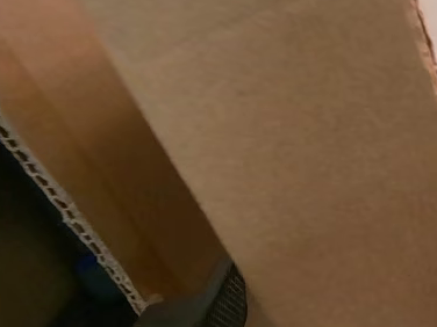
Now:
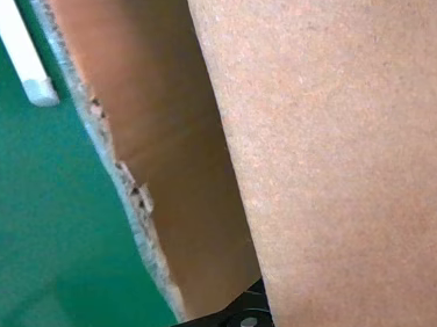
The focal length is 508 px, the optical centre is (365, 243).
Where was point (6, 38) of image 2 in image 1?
out of view
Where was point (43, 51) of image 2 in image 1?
out of view
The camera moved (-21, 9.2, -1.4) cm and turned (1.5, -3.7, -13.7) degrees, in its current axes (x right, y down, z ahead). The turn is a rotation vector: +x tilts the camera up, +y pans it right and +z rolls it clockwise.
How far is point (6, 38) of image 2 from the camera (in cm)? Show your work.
Match in image 1: out of view, so can't triangulate
Depth: about 110.6 cm
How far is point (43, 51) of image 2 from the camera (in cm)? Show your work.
Match in image 1: out of view, so can't triangulate
Depth: about 113.0 cm
